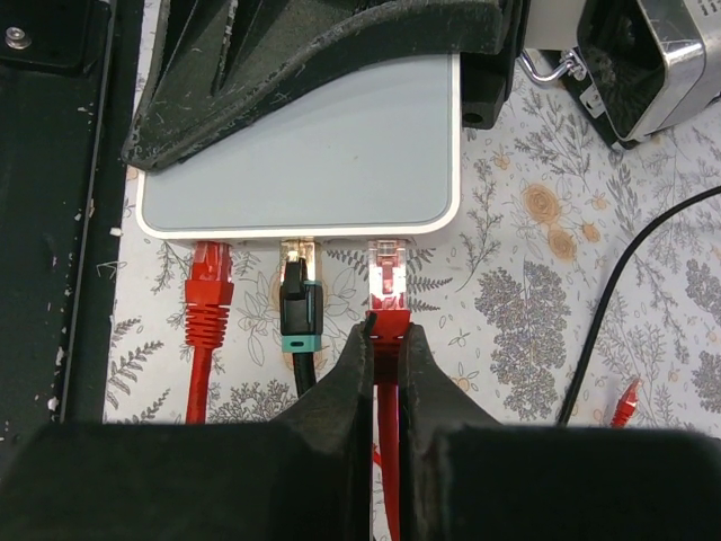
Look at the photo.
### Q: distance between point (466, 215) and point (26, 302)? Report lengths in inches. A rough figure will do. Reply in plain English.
The vector from point (466, 215) to point (26, 302) has a length of 12 inches.

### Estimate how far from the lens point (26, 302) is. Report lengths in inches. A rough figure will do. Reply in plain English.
As far as I can tell, point (26, 302) is 11 inches from the camera.

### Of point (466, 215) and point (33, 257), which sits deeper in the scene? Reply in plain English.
Of point (466, 215) and point (33, 257), the camera is farther from point (466, 215).

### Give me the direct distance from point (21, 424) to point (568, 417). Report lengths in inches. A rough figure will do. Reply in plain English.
The real-world distance between point (21, 424) and point (568, 417) is approximately 14 inches.

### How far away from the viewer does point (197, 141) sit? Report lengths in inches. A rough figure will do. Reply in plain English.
Relative to the camera, point (197, 141) sits at a depth of 6 inches.

